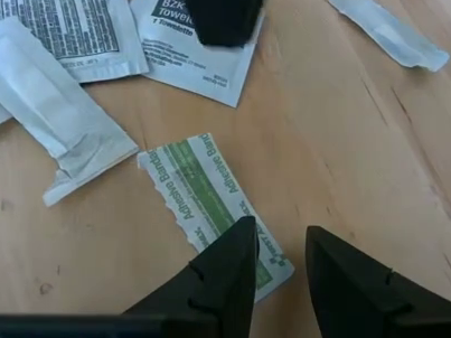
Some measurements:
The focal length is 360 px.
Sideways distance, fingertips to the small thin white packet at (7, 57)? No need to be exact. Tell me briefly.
It comes to 7 centimeters left.
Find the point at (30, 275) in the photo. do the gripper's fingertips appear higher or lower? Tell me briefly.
In the photo, the gripper's fingertips appear higher than the point at (30, 275).
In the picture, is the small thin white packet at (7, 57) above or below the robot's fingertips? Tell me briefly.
The small thin white packet at (7, 57) appears above the robot's fingertips in the picture.
